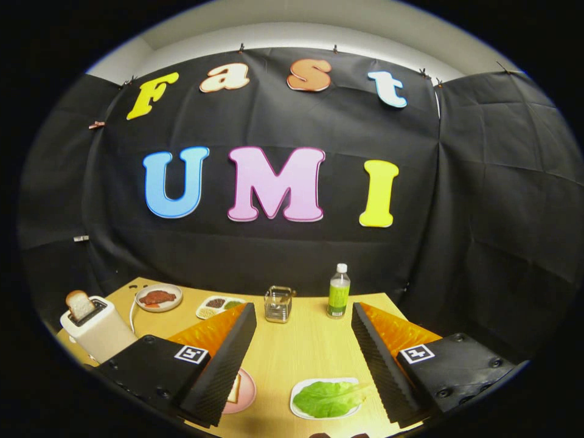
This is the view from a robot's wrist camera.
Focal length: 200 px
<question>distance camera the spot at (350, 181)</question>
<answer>29.5 in</answer>
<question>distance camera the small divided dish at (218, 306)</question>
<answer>22.7 in</answer>
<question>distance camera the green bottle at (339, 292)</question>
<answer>20.9 in</answer>
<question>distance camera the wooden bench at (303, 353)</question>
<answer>15.3 in</answer>
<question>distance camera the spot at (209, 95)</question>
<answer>26.3 in</answer>
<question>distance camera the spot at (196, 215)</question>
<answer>28.3 in</answer>
